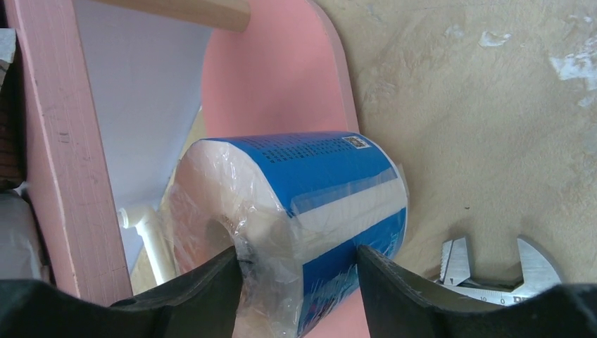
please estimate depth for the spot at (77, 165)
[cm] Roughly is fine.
10 cm or so.
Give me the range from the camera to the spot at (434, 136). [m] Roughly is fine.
It's 0.20 m away.
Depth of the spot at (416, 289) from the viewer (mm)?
Looks like 83 mm.
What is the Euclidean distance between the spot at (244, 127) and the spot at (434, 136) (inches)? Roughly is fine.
Just about 7 in.
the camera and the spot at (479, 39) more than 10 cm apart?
Yes.
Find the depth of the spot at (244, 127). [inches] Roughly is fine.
Around 11 in.
